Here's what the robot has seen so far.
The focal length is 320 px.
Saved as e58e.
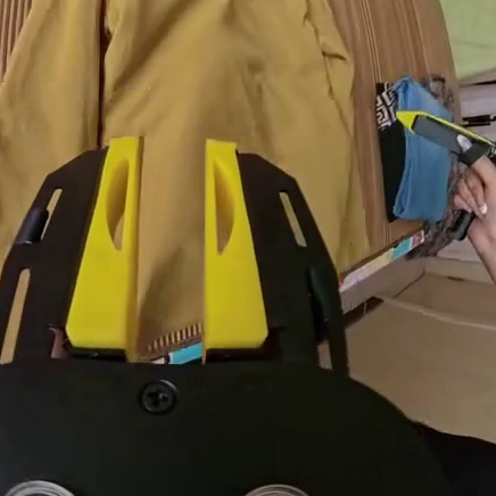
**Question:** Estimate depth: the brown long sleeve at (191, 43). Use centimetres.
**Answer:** 38.6

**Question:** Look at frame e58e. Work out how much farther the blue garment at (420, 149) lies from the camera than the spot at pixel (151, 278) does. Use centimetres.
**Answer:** 35.6

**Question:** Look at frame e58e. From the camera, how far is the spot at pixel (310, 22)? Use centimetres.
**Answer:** 52.5

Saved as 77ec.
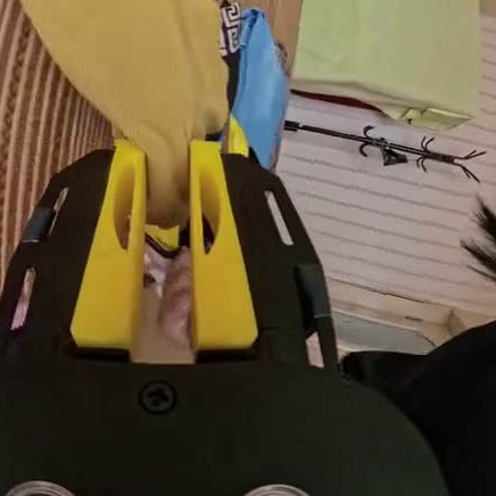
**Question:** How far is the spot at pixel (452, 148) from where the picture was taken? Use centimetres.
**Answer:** 223.8

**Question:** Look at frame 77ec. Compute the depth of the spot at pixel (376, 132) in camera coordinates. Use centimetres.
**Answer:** 228.1

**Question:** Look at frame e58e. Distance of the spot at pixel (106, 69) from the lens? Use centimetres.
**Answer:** 32.6

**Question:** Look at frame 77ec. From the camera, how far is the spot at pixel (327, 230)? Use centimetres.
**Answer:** 269.6

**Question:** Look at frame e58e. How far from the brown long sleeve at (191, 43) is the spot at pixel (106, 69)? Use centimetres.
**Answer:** 13.7

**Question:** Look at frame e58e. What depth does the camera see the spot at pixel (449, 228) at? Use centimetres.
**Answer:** 107.2

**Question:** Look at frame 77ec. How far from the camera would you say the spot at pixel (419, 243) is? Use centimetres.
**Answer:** 257.9

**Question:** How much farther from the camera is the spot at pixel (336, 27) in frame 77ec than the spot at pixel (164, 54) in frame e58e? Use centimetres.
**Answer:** 134.1

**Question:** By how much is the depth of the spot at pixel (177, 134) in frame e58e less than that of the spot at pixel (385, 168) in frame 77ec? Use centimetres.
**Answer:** 201.8

